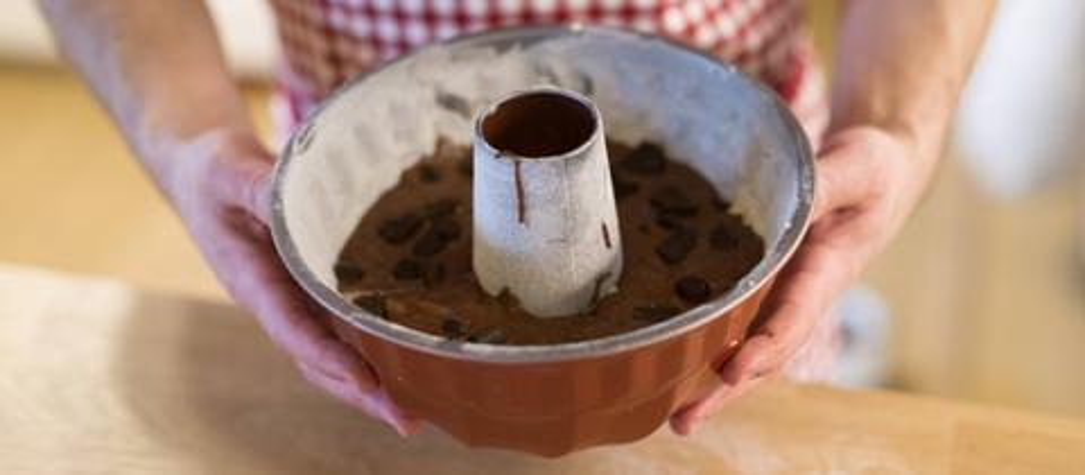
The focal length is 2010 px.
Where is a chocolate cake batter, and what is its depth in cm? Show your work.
Location: (453, 301)
Edges: (335, 270), (760, 243)
Apparent span = sqrt((760 - 335)^2 + (270 - 243)^2) = 426 px
Real span ≈ 19.5 cm
Depth = focal length * real span / apparent span = 2010 * 19.5 / 426 = 92.0 cm
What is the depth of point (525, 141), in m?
0.897
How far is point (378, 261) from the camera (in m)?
0.926
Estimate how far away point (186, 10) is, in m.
1.098
